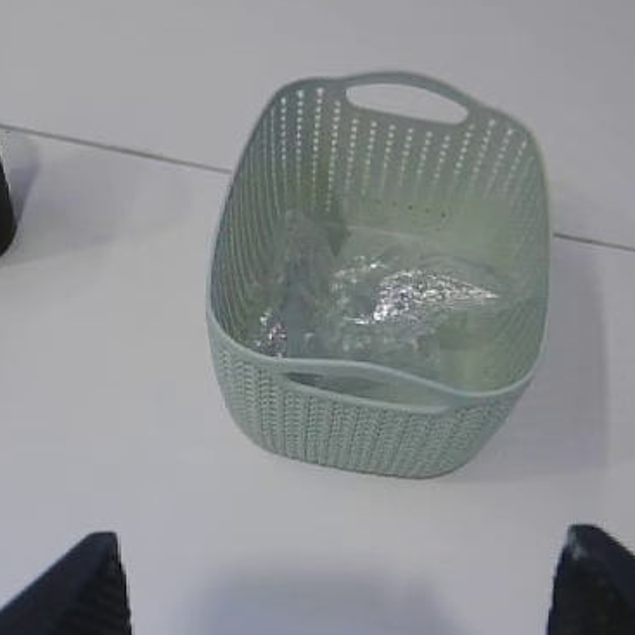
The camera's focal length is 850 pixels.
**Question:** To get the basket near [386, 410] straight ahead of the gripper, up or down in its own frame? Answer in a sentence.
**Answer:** In the end effector's frame, pointing straight at the basket near [386, 410] requires the gripper to move down.

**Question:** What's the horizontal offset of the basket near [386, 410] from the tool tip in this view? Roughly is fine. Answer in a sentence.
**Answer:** The left/right gap between the gripper fingers and the basket near [386, 410] measures 25 mm to the right.

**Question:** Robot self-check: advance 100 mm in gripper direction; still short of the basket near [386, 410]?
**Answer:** yes

